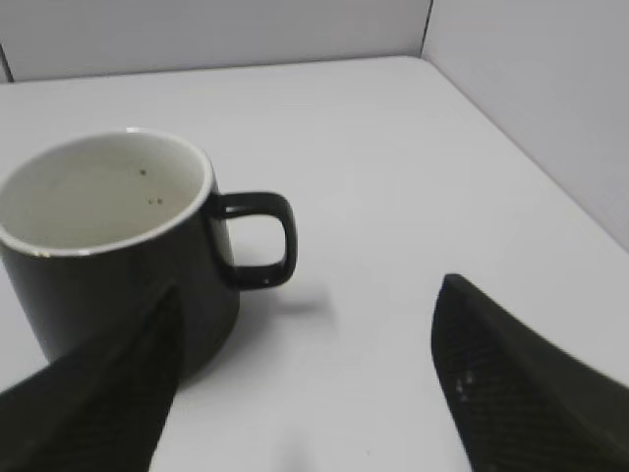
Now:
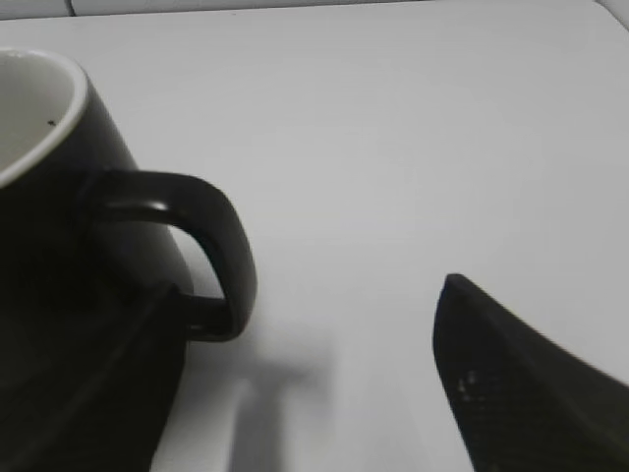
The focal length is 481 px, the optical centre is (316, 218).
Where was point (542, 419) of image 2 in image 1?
on the gripper
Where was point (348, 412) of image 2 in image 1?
[347, 316]
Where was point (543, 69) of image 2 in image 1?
[402, 107]
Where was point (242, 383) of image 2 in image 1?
[279, 314]
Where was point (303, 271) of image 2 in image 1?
hidden
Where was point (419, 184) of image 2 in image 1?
[347, 187]
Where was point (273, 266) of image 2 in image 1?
[272, 249]
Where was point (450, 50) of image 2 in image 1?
[340, 97]
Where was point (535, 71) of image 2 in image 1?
[397, 109]
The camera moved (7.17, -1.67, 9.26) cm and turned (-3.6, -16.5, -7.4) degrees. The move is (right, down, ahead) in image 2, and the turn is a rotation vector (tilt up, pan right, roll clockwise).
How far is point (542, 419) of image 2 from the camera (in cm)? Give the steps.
Same point in image 1: it moves with the camera, so can't triangulate
Depth ≈ 7.3 cm
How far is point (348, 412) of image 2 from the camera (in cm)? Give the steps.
Same point in image 1: (347, 316)
Lens distortion: small
With the camera's turn undone = (347, 316) rotated by (3.6, 16.5, 7.4) degrees = (479, 302)
Shift in x = 479 − 348 = 131 px
Pixels from centre = 479 − 316 = 163 px
Depth = (focal length × move right − pixels from centre × move ahead) ÷ shift = (481 × 7.17 − 163 × 9.26) ÷ 131 = (3448.77 − 1509.38) ÷ 131 = 1939.39 ÷ 131 = 14.8 cm
